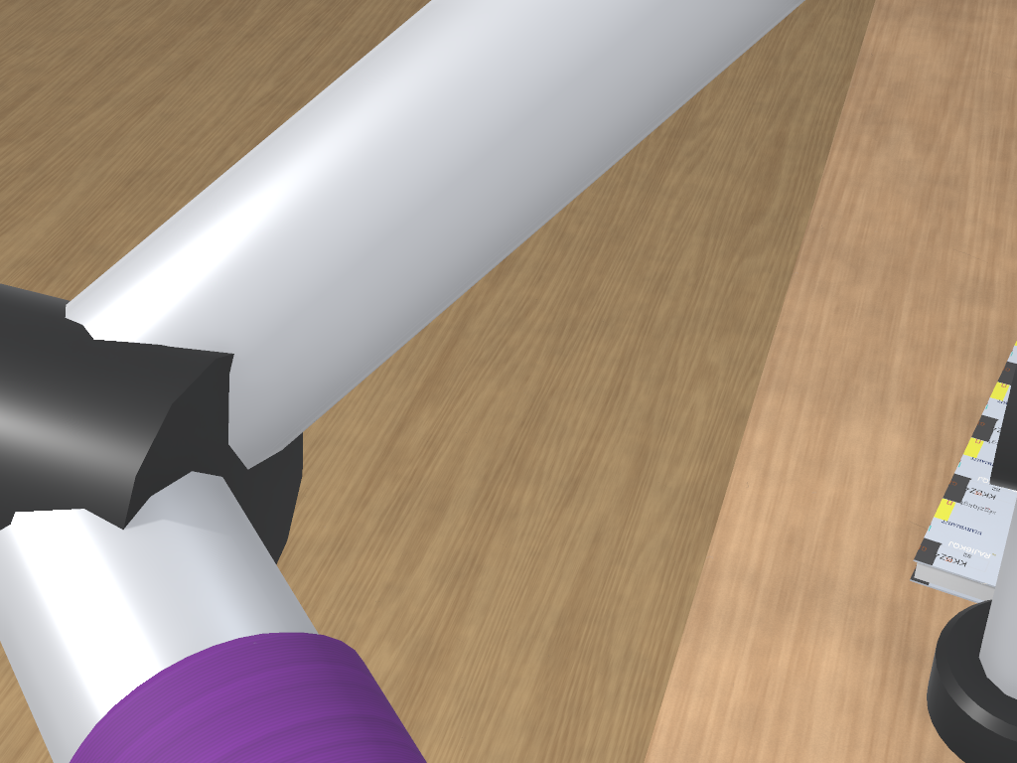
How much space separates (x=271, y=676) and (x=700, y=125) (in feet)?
8.55

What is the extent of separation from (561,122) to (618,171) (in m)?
2.38

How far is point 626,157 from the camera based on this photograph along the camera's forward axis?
2674mm

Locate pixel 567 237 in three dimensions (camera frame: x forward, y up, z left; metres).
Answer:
(2.470, 0.235, -0.097)

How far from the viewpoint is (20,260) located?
97.01 inches

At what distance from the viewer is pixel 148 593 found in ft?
0.81

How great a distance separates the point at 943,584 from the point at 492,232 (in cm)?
48.6

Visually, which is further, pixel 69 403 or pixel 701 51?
pixel 701 51

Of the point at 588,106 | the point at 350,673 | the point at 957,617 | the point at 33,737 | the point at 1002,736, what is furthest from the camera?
the point at 33,737

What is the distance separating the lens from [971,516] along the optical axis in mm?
733

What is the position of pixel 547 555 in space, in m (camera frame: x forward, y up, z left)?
(1.889, -0.218, -0.049)

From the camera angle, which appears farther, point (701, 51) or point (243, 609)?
point (701, 51)

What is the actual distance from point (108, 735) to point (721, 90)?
8.995ft

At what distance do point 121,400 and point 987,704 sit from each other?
457mm

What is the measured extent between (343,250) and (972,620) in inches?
17.93

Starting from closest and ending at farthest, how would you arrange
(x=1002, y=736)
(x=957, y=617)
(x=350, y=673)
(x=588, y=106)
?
(x=350, y=673)
(x=588, y=106)
(x=1002, y=736)
(x=957, y=617)

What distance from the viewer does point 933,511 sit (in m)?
0.76

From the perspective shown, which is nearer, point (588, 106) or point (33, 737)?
point (588, 106)

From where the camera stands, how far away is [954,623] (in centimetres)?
65.0

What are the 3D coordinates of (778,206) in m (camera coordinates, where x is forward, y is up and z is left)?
(2.529, 0.294, -0.453)

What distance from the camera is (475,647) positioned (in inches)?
69.77

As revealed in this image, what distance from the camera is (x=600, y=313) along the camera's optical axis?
7.543 feet

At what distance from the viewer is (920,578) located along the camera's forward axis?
718 millimetres
